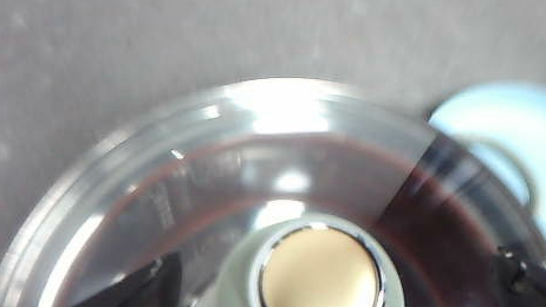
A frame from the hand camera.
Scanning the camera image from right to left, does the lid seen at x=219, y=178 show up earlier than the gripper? no
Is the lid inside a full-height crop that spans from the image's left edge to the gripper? yes
